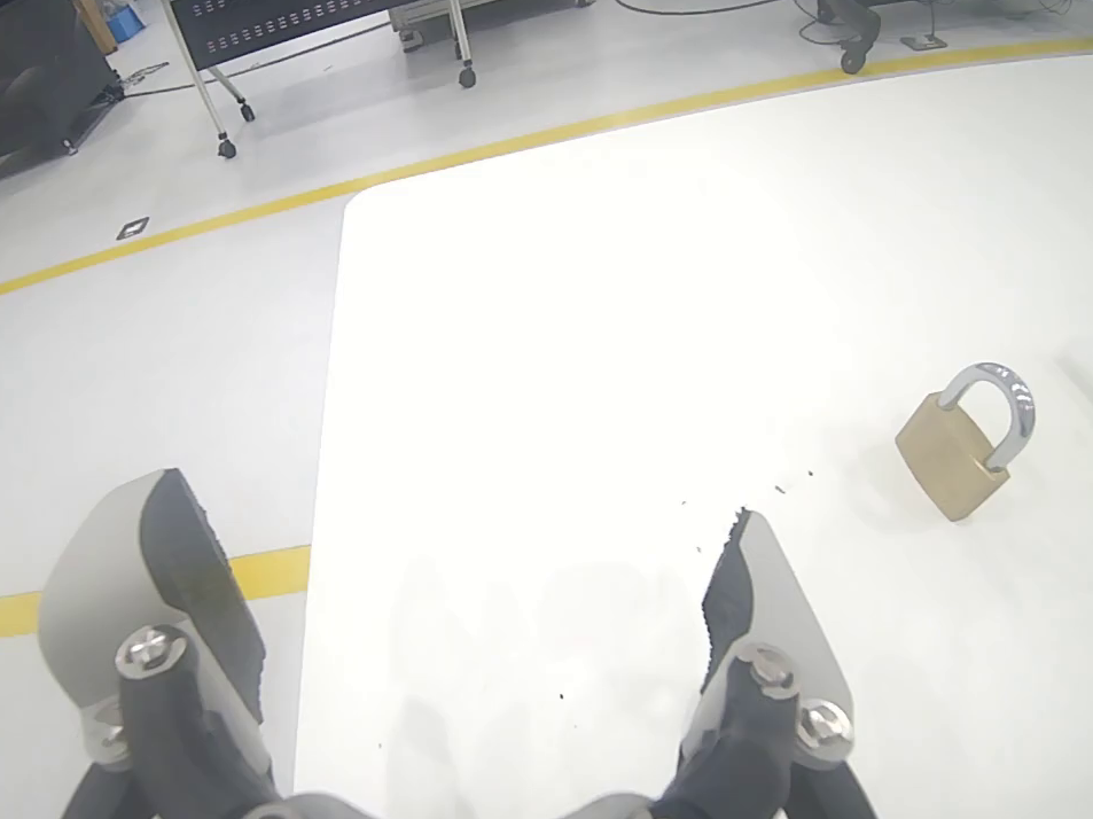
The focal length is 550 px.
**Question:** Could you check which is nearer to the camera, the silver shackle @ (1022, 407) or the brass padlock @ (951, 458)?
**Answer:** silver shackle

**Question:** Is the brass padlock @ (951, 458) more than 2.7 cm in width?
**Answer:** Yes

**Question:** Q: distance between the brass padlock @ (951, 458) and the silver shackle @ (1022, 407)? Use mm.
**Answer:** 36

